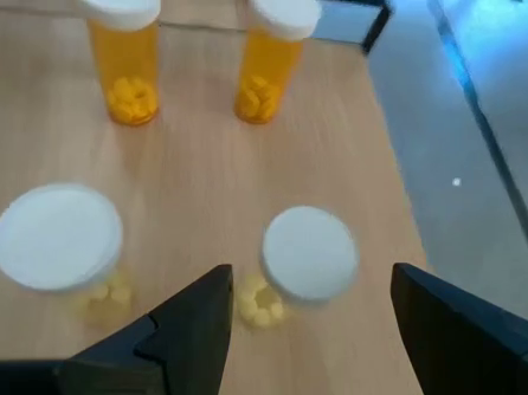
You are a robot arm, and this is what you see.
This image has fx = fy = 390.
**To bring the cap at pixel (57, 231) toward the yellow-orange medicine bottle at pixel (283, 18), should the gripper drag it rightward in the image?**
yes

**Imagine a barrier running down the right edge of the frame. Which would be nearer to it sideways, the yellow-orange medicine bottle at pixel (283, 18) or the cap at pixel (57, 231)?**
the yellow-orange medicine bottle

